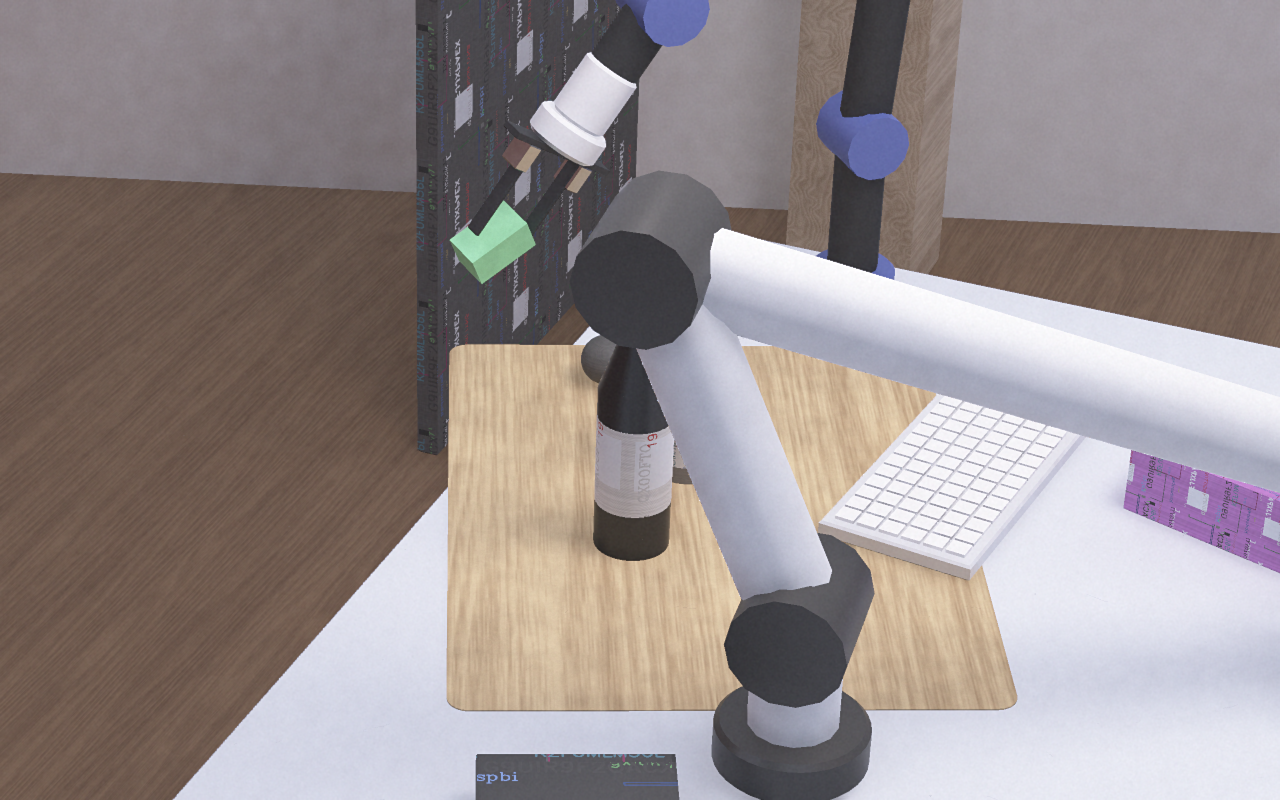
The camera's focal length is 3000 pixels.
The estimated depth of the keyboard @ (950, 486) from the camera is 2.42 metres.
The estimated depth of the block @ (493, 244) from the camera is 2.53 metres.
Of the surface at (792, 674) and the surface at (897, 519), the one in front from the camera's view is the surface at (792, 674).
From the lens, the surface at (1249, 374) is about 2.63 metres away.
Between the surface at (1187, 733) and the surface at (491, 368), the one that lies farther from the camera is the surface at (491, 368).
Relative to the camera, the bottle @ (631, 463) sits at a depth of 2.29 metres.
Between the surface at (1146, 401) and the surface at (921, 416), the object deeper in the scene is the surface at (921, 416).
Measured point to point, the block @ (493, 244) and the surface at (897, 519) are 0.43 metres apart.
